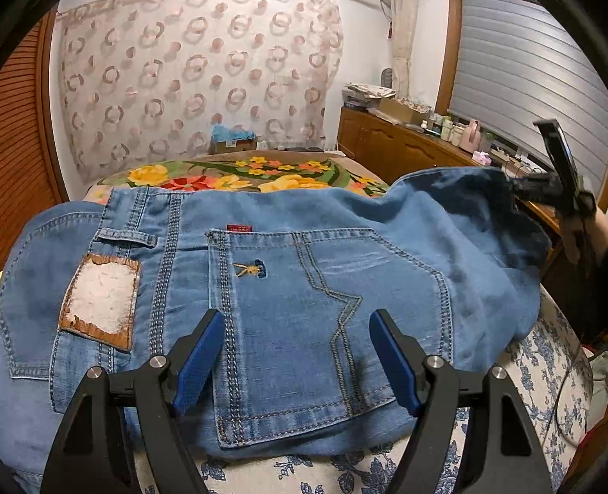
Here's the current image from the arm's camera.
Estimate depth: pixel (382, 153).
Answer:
It's about 1682 millimetres away.
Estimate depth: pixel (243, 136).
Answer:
It's about 1629 millimetres away.
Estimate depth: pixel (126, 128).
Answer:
It's about 1251 millimetres away.
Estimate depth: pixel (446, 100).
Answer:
It's about 1389 millimetres away.
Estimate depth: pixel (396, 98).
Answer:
It's about 1627 millimetres away.
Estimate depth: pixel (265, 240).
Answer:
It's about 174 millimetres away.
